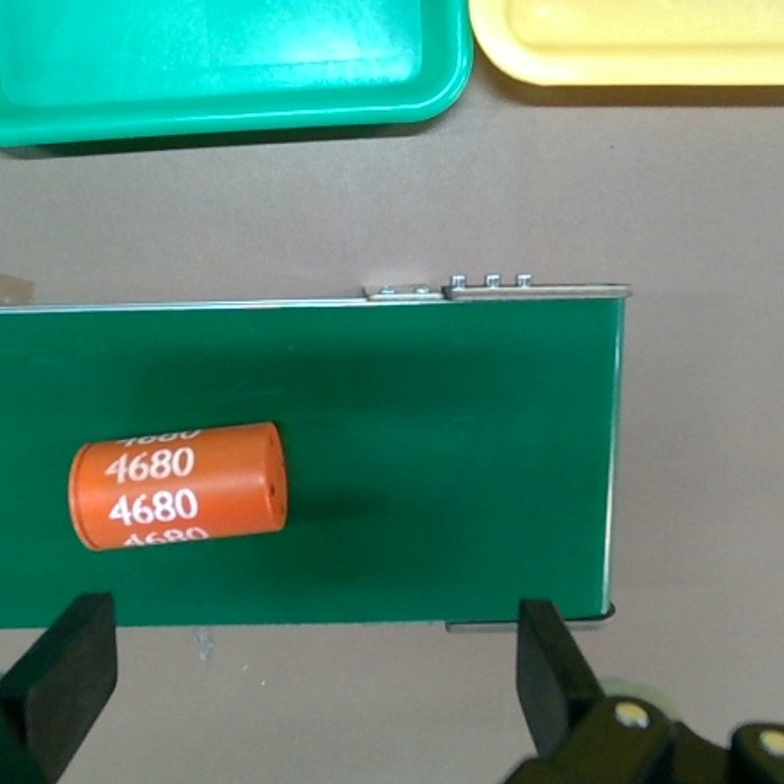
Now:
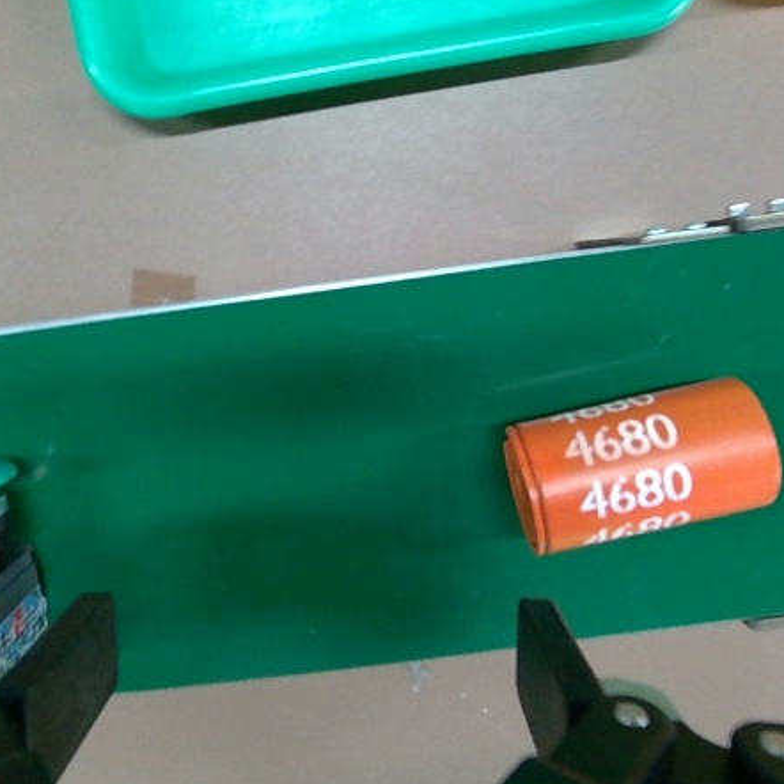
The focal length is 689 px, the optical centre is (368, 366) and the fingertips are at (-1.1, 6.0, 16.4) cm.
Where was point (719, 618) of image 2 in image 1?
[417, 618]
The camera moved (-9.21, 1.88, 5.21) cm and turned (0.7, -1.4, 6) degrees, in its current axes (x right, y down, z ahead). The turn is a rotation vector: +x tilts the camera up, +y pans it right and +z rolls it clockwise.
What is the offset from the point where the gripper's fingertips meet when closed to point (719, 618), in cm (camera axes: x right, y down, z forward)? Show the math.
In image 1: (417, 618)
Lens distortion: small
Corrected for the turn = (417, 618) rotated by (-0.7, 1.4, -6) degrees = (461, 621)
Parallax in x = 461 - 719 = -258 px
Pixels from centre = 461 - 368 = 93 px
Depth = (focal length * move right - pixels from centre * move ahead) / parallax = (689 * (-9.21) - 93 * 5.21) / (-258) = (-6345.69 - 484.53) / (-258) = -6830.22 / (-258) = 26.5 cm
Right of the camera: about 13.7 cm
Down from the camera: about 9.8 cm
Offset = (right, down, depth) - fingertips = (13.7, 9.8, 26.5) - (-1.1, 6.0, 16.4) = (14.8, 3.8, 10.1) cm
Would closing now pinch that exact spot? no
